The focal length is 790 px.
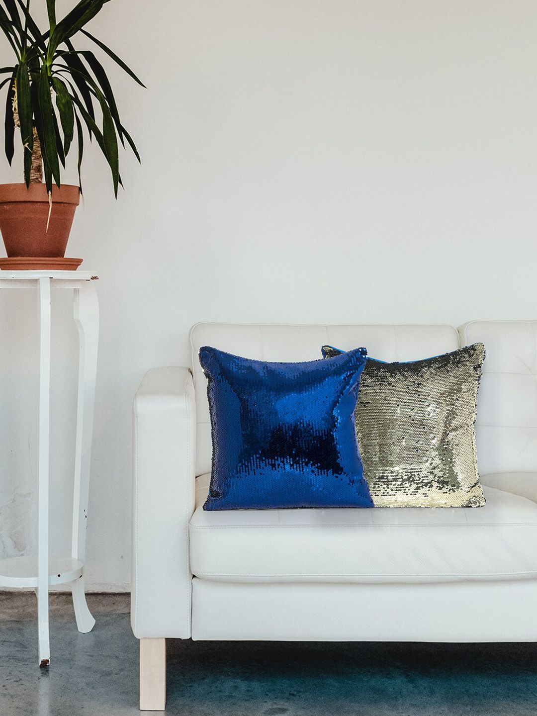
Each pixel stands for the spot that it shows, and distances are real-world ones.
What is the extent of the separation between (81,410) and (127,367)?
419mm

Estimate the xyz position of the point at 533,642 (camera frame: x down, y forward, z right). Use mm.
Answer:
(758, 2117, 707)

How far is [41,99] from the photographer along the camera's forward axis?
6.89ft

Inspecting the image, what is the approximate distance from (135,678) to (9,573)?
526mm

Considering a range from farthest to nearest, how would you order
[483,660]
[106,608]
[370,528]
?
[106,608] → [483,660] → [370,528]

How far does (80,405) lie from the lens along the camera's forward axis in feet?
7.89

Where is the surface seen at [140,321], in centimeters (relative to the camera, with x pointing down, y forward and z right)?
(-13, 279, -45)

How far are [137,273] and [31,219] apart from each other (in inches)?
22.7

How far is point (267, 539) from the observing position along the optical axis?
6.05ft

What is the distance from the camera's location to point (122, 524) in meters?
2.81

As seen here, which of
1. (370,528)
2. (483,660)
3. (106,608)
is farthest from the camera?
(106,608)

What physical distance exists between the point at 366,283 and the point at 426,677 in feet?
4.30

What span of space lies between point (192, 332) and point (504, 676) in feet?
4.34

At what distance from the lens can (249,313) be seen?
2.79 m

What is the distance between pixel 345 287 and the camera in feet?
9.16

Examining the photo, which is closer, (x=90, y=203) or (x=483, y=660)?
(x=483, y=660)

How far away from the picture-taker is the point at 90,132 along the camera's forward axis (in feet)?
7.66

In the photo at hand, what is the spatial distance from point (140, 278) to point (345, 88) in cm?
97

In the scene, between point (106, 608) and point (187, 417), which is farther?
point (106, 608)

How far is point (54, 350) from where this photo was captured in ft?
9.19

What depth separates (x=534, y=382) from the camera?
245cm

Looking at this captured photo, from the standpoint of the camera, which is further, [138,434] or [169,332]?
[169,332]

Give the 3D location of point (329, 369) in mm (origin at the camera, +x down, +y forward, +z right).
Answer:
(30, 2020, 155)
